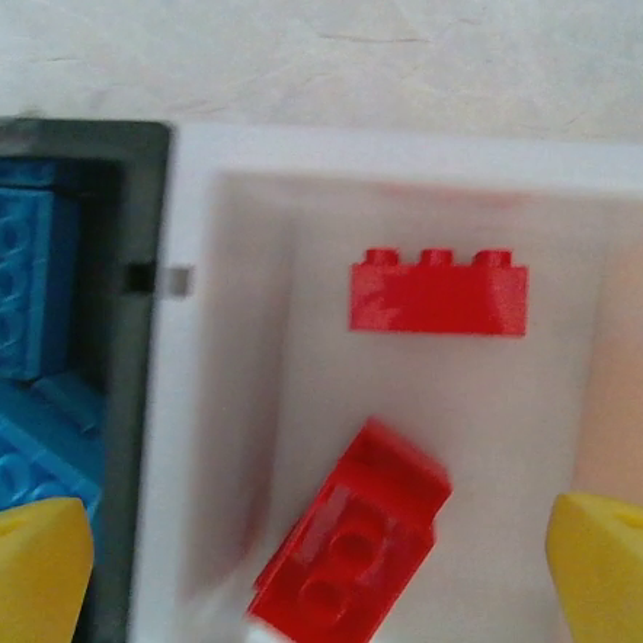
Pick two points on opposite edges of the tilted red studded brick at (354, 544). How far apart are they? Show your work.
Physical span ≈ 3.2 cm
Edges: (306, 512), (407, 581)
Span in the image = √((407 − 306)² + (581 − 512)²) = 122 px
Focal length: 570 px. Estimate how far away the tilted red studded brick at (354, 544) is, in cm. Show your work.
Distance from the camera = focal length × physical span / span in the image = 570 × 3.2 / 122 = 15.0 cm
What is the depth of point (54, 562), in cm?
8.3
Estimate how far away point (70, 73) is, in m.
0.216
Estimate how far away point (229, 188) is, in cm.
13.1
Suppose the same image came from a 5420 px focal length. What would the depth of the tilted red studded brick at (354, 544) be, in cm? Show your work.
Distance from the camera = focal length × physical span / span in the image = 5420 × 3.2 / 122 = 142.2 cm
